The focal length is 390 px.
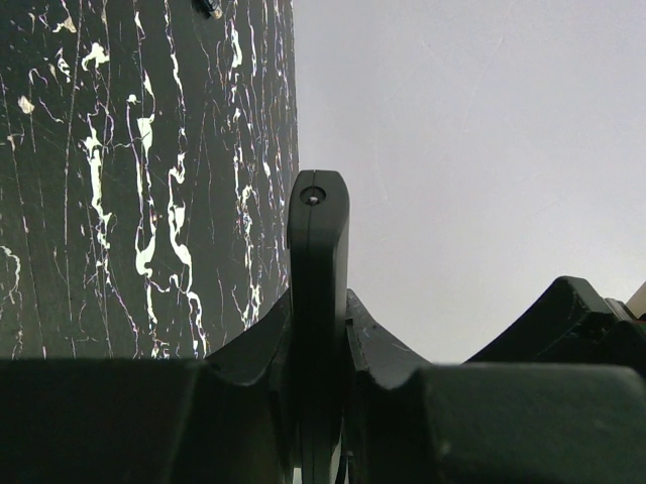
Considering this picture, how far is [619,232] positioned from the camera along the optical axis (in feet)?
2.162

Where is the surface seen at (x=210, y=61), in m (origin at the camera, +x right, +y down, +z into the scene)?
(-0.093, -0.151, 0.319)

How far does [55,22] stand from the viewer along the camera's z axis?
0.553 ft

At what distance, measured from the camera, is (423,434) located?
1.51 inches

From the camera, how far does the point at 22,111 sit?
154 millimetres

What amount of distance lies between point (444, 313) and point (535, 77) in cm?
42.9

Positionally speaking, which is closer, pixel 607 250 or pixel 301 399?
pixel 301 399

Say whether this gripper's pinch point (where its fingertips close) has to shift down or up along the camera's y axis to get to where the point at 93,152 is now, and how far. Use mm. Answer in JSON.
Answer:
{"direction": "up", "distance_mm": 65}

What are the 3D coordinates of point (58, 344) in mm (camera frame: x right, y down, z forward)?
(-116, 43, 170)

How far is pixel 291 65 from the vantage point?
59.6 cm

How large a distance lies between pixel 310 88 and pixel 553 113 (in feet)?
1.339

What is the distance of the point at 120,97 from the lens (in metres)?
0.211

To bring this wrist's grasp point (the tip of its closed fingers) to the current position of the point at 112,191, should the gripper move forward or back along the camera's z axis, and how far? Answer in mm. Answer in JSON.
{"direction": "forward", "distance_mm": 56}

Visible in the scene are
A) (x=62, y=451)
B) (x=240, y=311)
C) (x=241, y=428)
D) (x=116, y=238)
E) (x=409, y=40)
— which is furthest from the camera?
(x=409, y=40)

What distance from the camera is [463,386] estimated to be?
0.109 feet

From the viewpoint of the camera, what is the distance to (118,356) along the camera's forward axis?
0.210 metres

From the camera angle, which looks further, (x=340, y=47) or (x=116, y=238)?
(x=340, y=47)

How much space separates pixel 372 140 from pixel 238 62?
349mm

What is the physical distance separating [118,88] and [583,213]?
0.715 m

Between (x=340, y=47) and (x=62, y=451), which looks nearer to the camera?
(x=62, y=451)

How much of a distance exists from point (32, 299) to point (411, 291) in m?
0.641

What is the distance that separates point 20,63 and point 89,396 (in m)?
0.177

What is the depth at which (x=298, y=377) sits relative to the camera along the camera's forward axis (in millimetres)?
97

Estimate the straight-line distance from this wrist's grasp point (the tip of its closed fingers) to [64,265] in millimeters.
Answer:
117

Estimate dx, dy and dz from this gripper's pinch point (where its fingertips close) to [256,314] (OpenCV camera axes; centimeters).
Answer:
(-7.4, 5.7, 29.1)

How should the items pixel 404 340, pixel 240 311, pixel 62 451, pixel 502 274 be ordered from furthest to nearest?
1. pixel 404 340
2. pixel 502 274
3. pixel 240 311
4. pixel 62 451

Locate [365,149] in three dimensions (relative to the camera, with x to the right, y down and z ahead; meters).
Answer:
(0.073, -0.169, 0.693)
